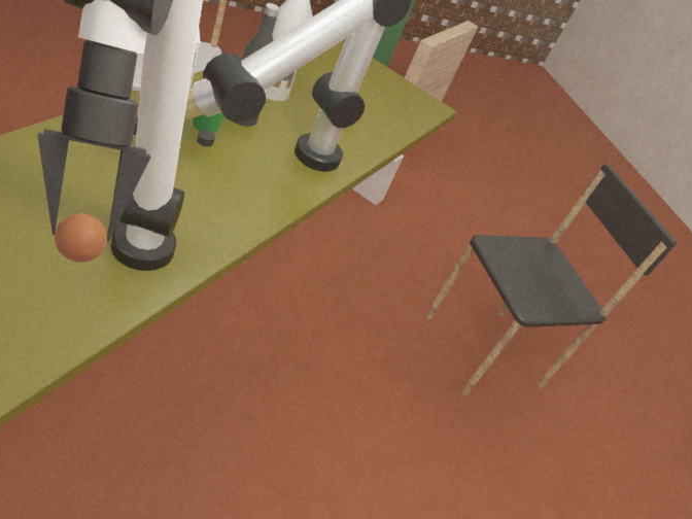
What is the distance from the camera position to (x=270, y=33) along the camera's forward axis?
152.5cm

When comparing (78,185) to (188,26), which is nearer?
(188,26)

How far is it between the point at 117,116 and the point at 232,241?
0.642m

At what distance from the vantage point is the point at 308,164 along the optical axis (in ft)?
5.305

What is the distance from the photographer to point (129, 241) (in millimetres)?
1207

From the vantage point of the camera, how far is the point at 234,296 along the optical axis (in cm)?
251.9

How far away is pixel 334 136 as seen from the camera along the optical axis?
1.593 metres

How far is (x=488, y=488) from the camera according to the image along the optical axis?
227.5 cm

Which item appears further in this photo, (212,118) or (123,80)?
(212,118)

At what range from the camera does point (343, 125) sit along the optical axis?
5.110 feet

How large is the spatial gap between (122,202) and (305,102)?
1144 millimetres

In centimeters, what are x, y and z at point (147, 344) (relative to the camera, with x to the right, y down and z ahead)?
(-66.8, 28.6, 223.6)

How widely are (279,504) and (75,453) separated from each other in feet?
1.989

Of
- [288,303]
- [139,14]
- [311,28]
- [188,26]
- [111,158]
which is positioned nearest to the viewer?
[139,14]

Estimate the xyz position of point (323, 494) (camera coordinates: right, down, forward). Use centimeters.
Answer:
(-6.9, 73.2, 205.5)

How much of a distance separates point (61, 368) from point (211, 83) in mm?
579

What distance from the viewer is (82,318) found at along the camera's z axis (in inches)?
43.34

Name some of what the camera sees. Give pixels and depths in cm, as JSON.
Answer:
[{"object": "ball", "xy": [80, 238], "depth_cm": 74.9}]
